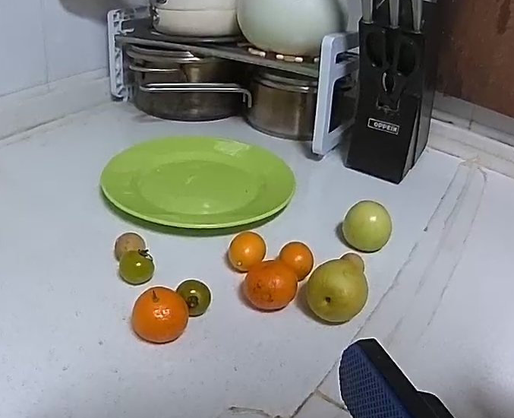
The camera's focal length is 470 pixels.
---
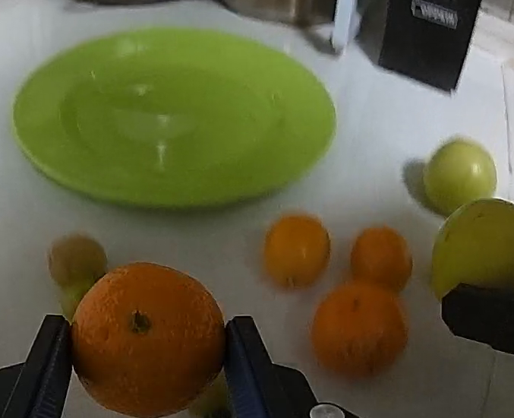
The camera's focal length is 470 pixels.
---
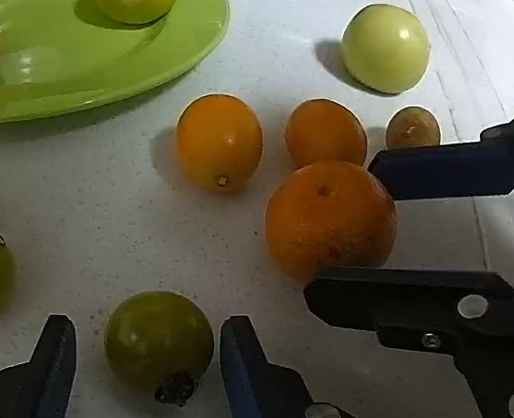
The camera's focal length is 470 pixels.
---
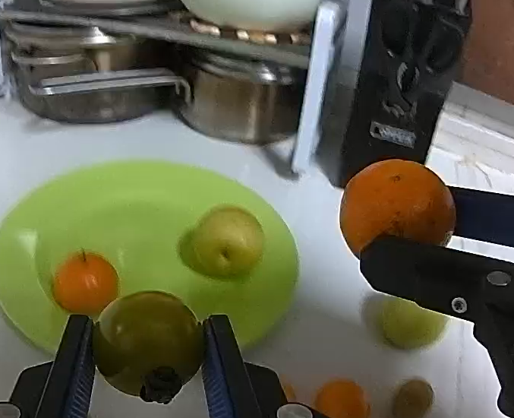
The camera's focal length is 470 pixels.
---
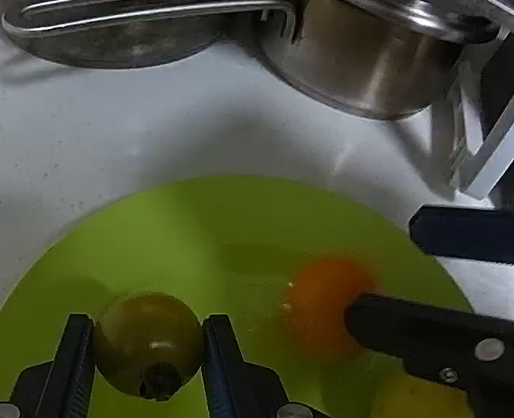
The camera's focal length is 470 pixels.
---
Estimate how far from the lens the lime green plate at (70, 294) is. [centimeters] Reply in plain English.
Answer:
The lime green plate at (70, 294) appears at a camera distance of 17 centimetres.
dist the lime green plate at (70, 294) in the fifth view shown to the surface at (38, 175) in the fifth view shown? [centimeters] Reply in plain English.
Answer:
Going straight from the lime green plate at (70, 294) in the fifth view shown to the surface at (38, 175) in the fifth view shown covers 8 centimetres.
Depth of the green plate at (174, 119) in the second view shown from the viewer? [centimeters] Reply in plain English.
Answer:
Looking through the camera, the green plate at (174, 119) in the second view shown is about 31 centimetres away.
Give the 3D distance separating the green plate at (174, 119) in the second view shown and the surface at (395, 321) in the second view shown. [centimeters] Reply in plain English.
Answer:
Taking depth into account, the green plate at (174, 119) in the second view shown and the surface at (395, 321) in the second view shown are 20 centimetres apart.
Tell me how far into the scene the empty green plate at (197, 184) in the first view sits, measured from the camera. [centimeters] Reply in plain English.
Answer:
The camera sees the empty green plate at (197, 184) in the first view at a depth of 54 centimetres.
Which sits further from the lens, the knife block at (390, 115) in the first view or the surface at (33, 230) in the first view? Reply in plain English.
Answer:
For the surface at (33, 230) in the first view versus the knife block at (390, 115) in the first view, the deeper object is the knife block at (390, 115) in the first view.
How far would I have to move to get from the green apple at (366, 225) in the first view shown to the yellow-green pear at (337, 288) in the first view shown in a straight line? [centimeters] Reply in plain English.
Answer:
The distance of the green apple at (366, 225) in the first view shown from the yellow-green pear at (337, 288) in the first view shown is about 11 centimetres.
